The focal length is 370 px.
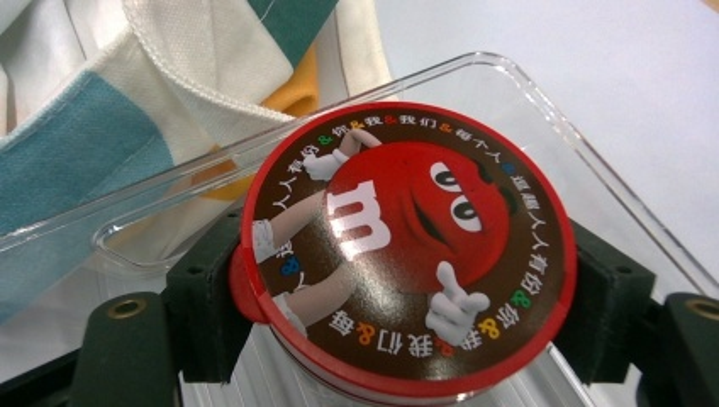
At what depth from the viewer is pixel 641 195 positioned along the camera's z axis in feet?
0.549

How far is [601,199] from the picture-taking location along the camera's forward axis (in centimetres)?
16.7

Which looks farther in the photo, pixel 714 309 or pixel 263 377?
pixel 263 377

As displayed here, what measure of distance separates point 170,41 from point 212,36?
1.5 centimetres

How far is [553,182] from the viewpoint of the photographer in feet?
0.561

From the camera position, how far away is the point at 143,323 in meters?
0.060

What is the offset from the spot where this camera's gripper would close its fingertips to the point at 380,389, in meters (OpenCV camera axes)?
(-0.005, 0.024, -0.052)

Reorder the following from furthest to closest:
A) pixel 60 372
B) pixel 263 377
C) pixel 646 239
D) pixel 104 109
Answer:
pixel 646 239 → pixel 263 377 → pixel 104 109 → pixel 60 372

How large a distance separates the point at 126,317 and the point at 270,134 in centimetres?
4.6

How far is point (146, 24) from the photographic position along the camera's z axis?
84 mm

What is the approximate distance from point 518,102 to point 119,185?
0.594ft

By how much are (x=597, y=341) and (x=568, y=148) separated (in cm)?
13.4

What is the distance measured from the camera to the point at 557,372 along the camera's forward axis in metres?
0.136

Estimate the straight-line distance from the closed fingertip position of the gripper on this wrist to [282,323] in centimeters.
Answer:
5.5

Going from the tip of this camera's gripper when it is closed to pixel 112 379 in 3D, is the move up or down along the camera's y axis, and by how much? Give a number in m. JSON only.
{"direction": "down", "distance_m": 0.017}

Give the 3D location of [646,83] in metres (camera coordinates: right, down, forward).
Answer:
(0.155, -0.064, 0.196)

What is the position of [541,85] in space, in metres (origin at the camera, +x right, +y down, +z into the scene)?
(0.098, -0.063, 0.196)

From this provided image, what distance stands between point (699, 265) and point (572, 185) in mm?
58

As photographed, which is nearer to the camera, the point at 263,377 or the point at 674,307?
the point at 674,307

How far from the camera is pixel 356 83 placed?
19.8 centimetres

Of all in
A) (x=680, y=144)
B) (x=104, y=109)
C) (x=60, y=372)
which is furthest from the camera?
(x=680, y=144)

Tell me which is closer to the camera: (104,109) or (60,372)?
(60,372)

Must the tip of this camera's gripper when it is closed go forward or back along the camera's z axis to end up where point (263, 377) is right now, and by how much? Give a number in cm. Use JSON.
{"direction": "forward", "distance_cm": 2.5}

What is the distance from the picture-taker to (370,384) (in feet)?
0.197

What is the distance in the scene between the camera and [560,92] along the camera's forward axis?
0.194 m

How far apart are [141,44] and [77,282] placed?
0.118 meters

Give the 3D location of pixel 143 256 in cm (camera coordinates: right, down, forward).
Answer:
(-9.1, 2.3, 15.5)
